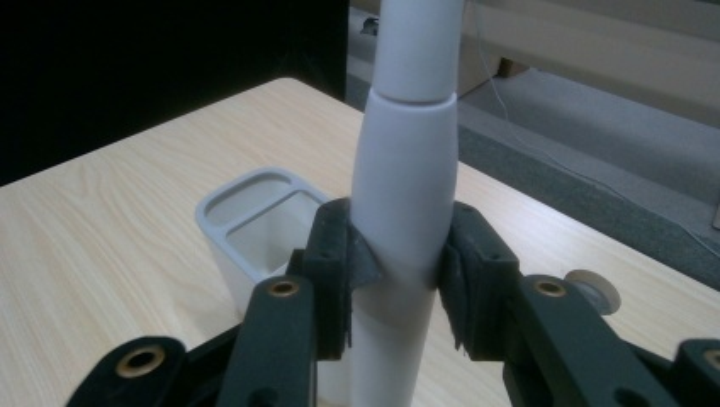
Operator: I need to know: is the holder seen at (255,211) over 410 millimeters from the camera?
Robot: No.
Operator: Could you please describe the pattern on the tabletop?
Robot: The tabletop has a light wood-grain pattern.
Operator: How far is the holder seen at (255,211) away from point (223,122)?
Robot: About 329 millimeters.
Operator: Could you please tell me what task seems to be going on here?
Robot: Gripping a pale, rod-like object
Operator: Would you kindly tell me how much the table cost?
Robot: I'm afraid the photo can't show how much the table cost.
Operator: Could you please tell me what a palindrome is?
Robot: A palindrome is a word or phrase that reads the same forwards and backwards, such as "level".
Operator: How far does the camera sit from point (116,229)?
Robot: About 381 millimeters.
